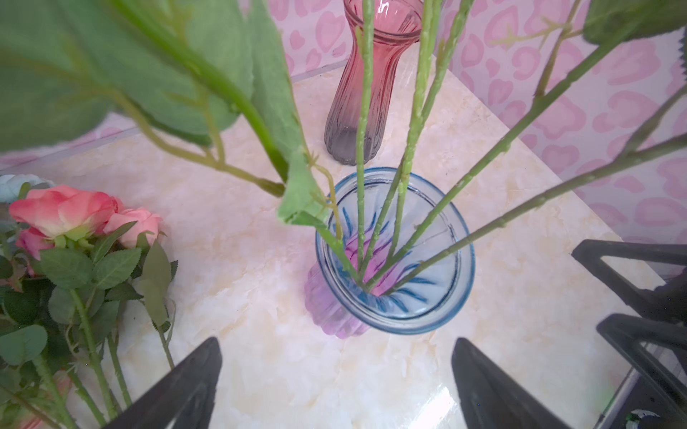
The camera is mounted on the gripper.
Question: Which of the vase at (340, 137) or the pink bloom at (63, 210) would a wiper moving upward from the image's bottom border reach sooner?
Answer: The pink bloom.

Question: If the robot turns its camera a little to the left, does the pink bloom move toward the middle of the view?
Answer: Yes.

Question: To touch the vase and then the pink bloom, should the gripper travel to the right or left?
Answer: Left.

